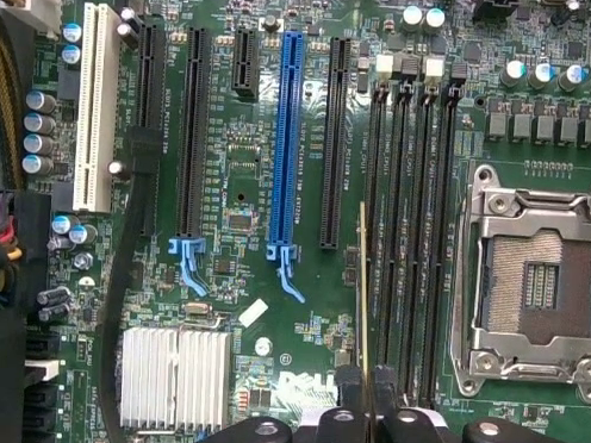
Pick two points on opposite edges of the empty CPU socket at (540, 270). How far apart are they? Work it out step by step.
True span ≈ 8.4 cm
Endpoints: (534, 381), (545, 192)
Span in the image = sqrt((545 - 534)^2 + (381 - 192)^2) = 189 px
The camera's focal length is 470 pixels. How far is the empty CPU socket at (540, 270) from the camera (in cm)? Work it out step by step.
Depth = focal length * true span / span in the image = 470 * 8.4 / 189 = 20.9 cm
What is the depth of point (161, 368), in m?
0.202
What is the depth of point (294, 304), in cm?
21.1
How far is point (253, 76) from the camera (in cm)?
20.3
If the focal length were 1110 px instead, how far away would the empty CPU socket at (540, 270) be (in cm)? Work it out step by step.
Depth = focal length * true span / span in the image = 1110 * 8.4 / 189 = 49.3 cm
